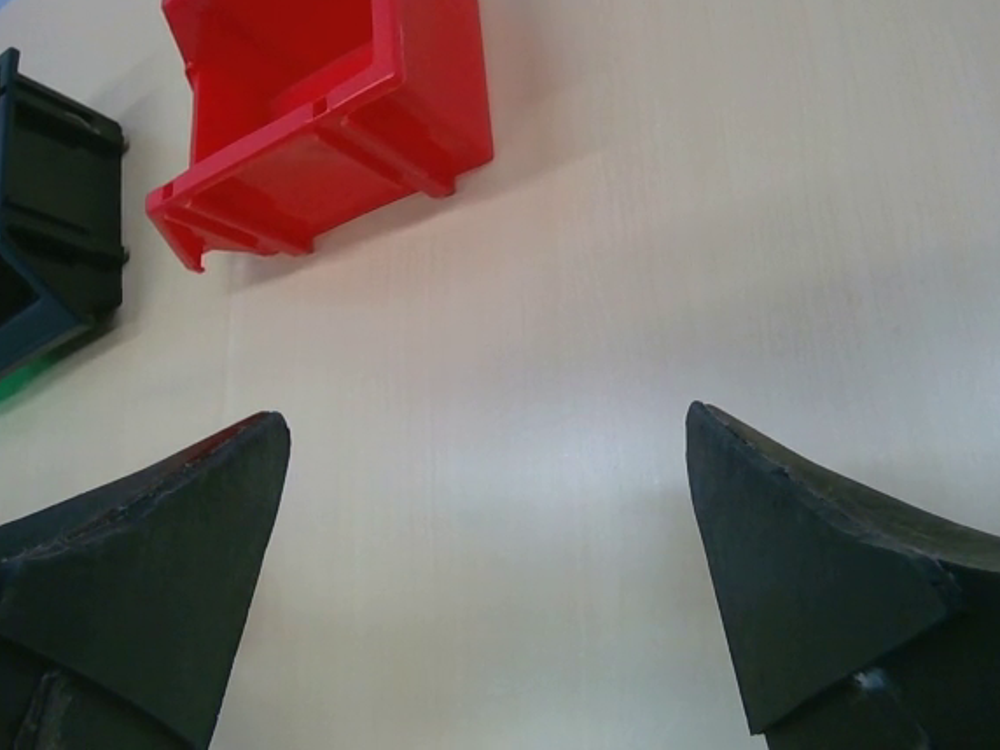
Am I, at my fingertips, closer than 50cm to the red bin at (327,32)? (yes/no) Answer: yes
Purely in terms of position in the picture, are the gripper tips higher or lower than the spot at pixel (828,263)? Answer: lower
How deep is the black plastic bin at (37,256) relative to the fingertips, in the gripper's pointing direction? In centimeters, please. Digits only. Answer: 20.6
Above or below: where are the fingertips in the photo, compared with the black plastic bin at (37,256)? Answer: below
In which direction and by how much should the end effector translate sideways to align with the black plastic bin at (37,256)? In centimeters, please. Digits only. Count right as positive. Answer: -26.3
